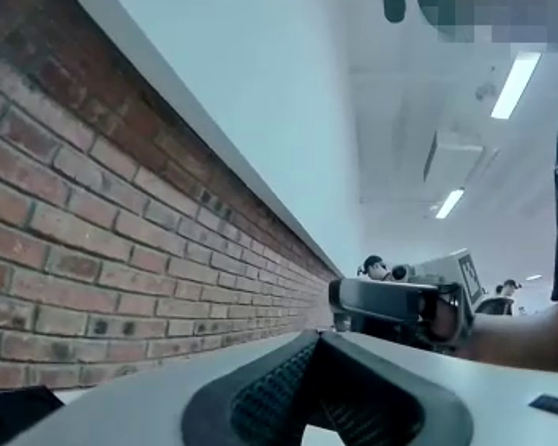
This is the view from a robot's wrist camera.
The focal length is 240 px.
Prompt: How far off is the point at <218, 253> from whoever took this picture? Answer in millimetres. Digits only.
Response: 864

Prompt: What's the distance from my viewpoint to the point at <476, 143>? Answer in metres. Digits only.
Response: 1.986

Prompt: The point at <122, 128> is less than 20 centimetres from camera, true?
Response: No.

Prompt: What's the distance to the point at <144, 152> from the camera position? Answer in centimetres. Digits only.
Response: 55.0

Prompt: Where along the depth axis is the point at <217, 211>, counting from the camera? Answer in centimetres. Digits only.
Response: 83.5

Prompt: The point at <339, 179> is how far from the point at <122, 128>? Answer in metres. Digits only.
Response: 1.800

